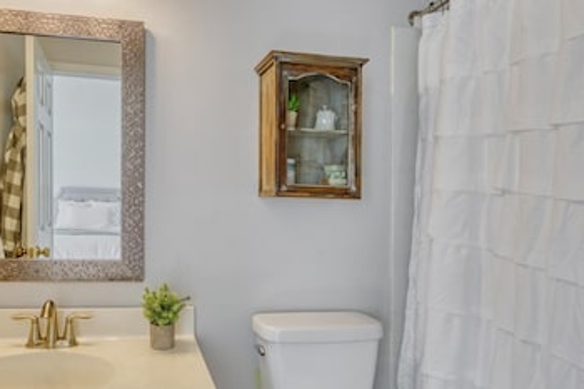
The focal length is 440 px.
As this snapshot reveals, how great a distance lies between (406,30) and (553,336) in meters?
1.14

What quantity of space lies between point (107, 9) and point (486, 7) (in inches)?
47.1

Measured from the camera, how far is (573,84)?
3.69ft

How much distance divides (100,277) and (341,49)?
1202 mm

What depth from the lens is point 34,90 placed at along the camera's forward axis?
1.33 meters

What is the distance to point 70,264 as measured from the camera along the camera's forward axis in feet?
4.49

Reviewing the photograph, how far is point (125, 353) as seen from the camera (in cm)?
130

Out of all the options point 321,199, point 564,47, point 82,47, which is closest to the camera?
point 564,47

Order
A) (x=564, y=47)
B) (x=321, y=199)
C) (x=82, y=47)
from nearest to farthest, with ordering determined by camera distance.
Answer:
1. (x=564, y=47)
2. (x=82, y=47)
3. (x=321, y=199)

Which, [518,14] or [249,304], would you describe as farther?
[249,304]

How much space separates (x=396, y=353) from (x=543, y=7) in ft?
4.01

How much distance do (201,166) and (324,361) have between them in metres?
0.77

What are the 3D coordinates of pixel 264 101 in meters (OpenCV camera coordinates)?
(-0.11, -0.33, 1.56)

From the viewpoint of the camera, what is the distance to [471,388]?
147 cm

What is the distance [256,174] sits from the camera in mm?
1584

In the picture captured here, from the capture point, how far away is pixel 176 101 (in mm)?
1489

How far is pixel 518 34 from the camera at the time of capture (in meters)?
1.29

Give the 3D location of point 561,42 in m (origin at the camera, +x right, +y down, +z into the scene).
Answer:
(0.62, -0.36, 1.16)

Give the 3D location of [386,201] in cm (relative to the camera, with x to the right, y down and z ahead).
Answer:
(34, 2, 176)

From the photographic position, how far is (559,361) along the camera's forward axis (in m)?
1.13

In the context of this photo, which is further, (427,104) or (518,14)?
(427,104)

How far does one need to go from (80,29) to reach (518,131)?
1.35 meters

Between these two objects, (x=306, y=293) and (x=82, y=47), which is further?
(x=306, y=293)
